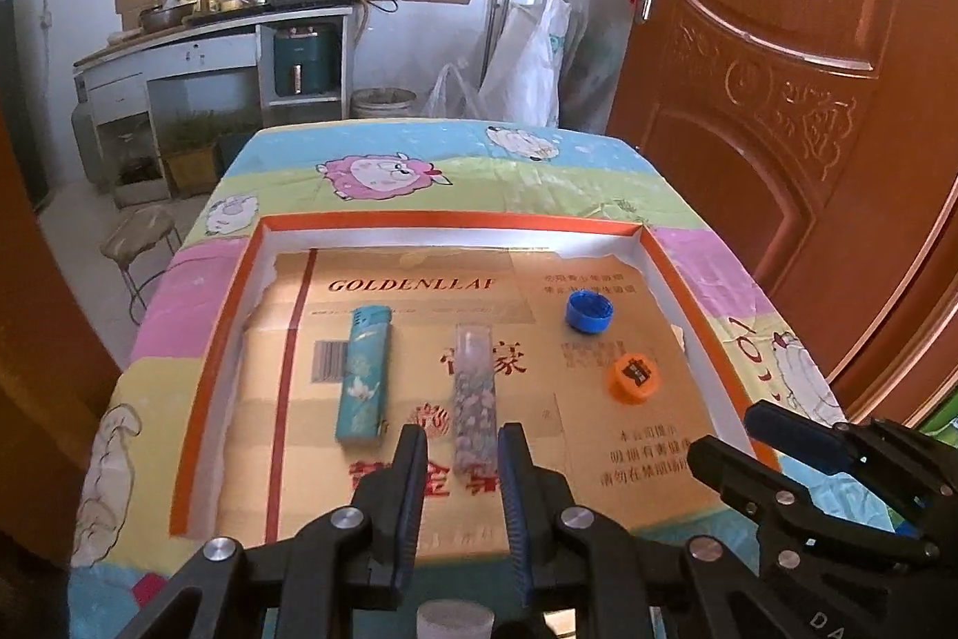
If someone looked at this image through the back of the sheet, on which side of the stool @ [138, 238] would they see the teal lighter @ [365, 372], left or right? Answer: left
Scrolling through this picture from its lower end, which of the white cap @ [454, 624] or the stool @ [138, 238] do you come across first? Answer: the white cap
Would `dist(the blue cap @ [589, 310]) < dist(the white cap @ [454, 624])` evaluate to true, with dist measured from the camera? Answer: no
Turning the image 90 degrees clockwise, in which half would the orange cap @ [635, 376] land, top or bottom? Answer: bottom
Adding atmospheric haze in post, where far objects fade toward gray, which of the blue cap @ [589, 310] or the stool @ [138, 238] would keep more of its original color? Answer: the blue cap
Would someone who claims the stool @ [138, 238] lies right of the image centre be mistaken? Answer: yes
